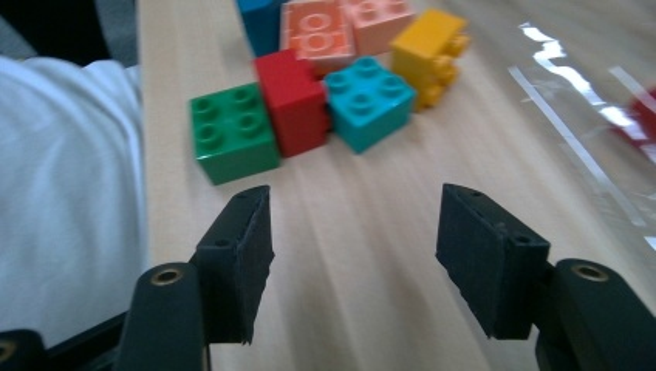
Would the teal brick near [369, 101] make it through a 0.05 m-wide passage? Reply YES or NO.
YES

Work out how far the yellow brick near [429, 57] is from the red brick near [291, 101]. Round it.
6 cm

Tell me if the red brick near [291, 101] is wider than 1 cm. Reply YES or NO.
YES

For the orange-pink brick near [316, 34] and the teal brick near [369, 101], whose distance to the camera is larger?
the orange-pink brick

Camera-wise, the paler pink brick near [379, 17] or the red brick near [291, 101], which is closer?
the red brick

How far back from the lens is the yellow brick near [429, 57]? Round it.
13 cm

